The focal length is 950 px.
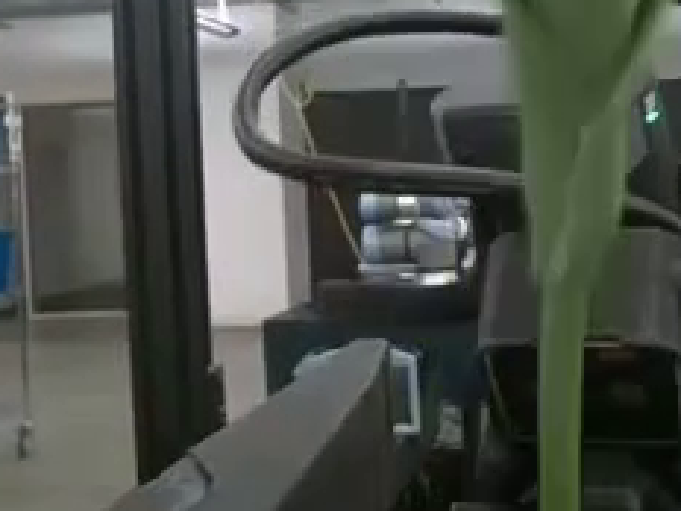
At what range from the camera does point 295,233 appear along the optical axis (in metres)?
4.909

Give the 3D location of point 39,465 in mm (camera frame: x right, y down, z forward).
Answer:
(-1168, 829, 4055)

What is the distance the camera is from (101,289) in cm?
499.2

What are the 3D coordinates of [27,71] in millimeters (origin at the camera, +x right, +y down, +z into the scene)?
(-1502, -911, 4919)

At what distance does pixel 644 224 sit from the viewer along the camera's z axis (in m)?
0.221

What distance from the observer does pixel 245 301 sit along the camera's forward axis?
195.32 inches

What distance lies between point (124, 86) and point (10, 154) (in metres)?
3.934

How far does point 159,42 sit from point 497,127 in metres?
0.317

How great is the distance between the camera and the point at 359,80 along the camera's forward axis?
4.818 metres

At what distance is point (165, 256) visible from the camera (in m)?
0.538

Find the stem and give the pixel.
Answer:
(567, 415)

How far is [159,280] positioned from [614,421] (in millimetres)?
365

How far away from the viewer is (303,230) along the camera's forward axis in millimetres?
4908

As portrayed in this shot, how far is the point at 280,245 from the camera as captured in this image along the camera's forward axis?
16.160 feet

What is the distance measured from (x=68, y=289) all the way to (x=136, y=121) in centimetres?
460.7
